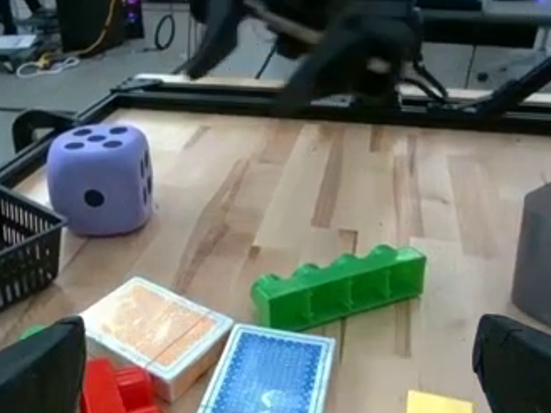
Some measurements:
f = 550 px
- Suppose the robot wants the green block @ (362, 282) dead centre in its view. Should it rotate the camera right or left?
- right
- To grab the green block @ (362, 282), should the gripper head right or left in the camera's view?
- right
